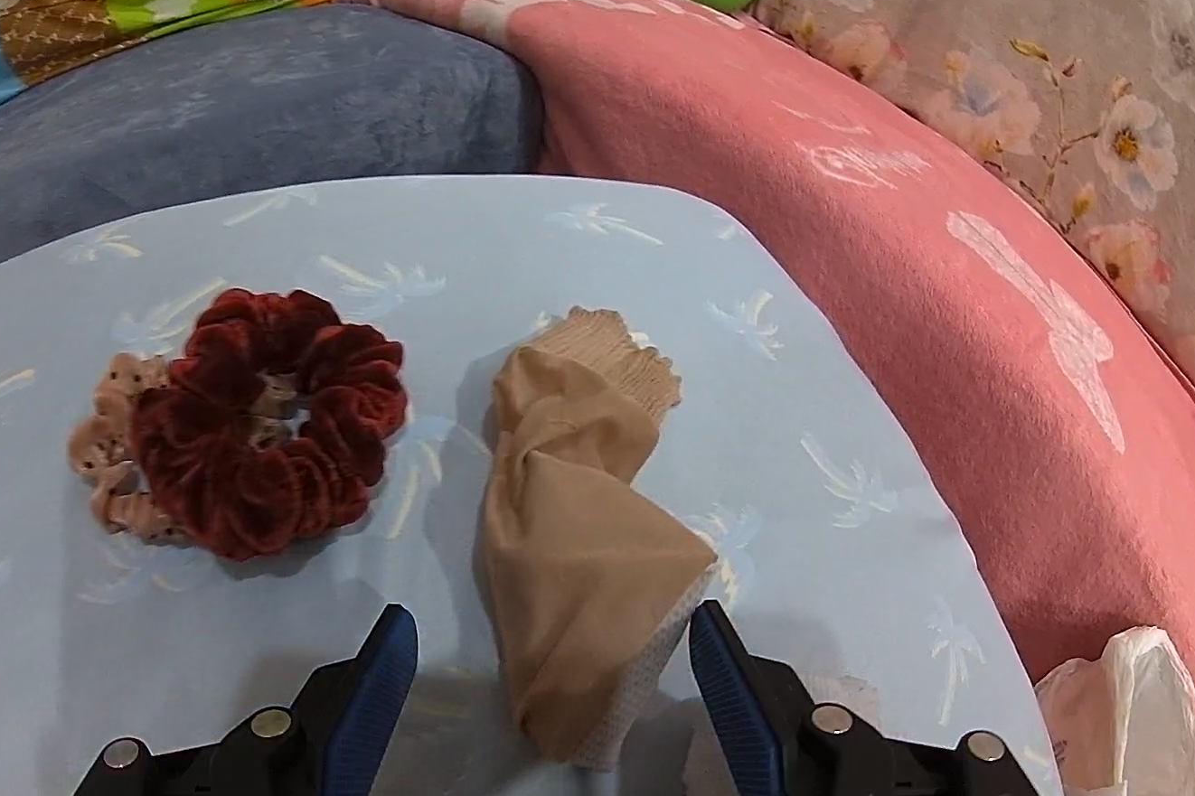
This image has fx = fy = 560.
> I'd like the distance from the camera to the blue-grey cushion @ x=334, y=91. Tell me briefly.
I'd estimate 36.0 centimeters.
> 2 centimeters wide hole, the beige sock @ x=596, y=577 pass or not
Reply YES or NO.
NO.
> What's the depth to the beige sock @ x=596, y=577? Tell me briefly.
Looks like 10.9 centimeters.
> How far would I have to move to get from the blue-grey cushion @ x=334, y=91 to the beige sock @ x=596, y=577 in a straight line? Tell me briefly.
Estimated: 46.2 centimeters.
